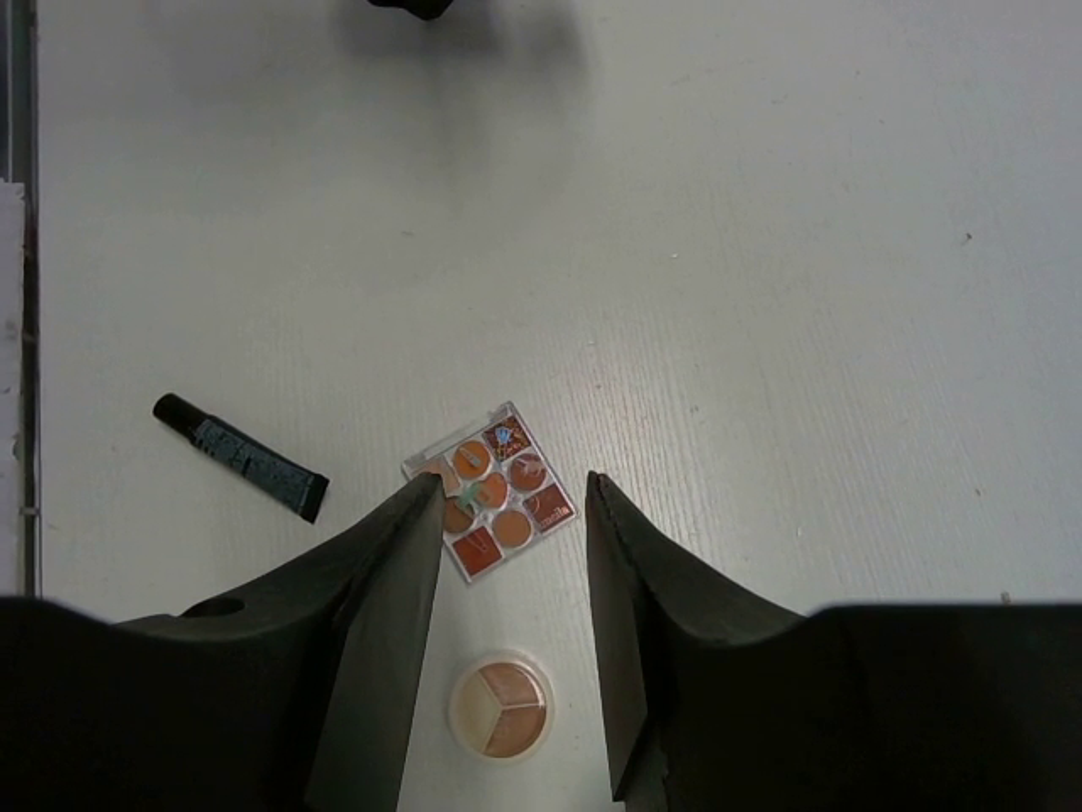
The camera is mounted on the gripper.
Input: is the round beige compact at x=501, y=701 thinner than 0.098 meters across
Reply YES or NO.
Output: YES.
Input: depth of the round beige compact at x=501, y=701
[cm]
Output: 30.6 centimeters.
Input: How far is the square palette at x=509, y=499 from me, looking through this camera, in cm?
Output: 34.1 centimeters.
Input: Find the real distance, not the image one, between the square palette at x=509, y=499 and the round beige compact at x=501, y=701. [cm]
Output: 9.6 centimeters.
